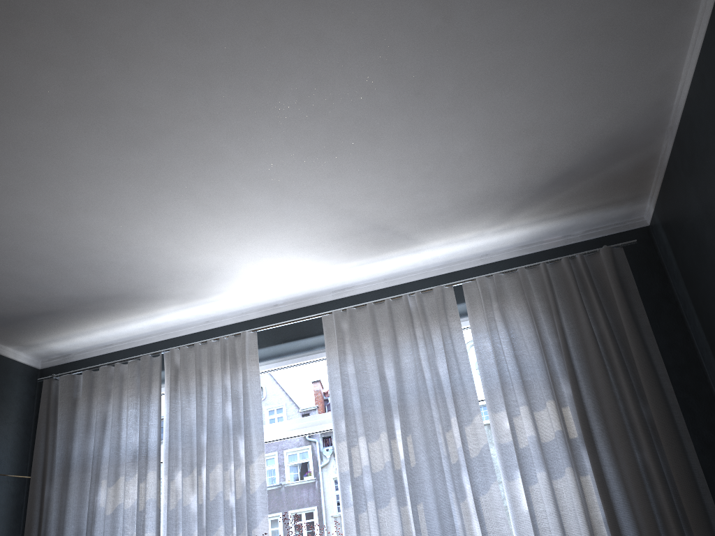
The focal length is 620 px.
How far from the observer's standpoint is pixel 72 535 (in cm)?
374

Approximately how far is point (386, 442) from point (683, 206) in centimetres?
198

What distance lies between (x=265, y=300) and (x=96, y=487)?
156 centimetres

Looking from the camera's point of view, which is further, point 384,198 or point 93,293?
point 93,293

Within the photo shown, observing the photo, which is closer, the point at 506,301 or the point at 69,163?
the point at 69,163

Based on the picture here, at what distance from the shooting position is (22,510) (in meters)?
4.11

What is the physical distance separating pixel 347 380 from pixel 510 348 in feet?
3.14

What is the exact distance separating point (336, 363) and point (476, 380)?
0.89m

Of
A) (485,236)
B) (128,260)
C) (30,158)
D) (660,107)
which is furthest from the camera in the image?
(485,236)

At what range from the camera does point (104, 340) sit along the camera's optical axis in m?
4.37

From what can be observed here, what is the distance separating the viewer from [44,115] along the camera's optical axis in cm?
240

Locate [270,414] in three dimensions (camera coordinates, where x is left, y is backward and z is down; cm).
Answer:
(58, -414, 91)

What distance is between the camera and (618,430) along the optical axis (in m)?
3.12

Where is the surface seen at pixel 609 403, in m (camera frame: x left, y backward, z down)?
(-1.30, -3.19, 0.64)

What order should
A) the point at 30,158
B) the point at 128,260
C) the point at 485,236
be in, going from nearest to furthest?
the point at 30,158 → the point at 128,260 → the point at 485,236

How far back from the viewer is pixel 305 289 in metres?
4.04

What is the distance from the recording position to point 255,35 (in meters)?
2.19

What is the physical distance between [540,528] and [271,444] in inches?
70.4

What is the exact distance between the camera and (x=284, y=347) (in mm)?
4149

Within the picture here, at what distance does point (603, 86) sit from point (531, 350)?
1466 millimetres

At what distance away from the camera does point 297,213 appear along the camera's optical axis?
323 centimetres

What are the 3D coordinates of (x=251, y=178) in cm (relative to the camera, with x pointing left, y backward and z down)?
(50, -292, -47)
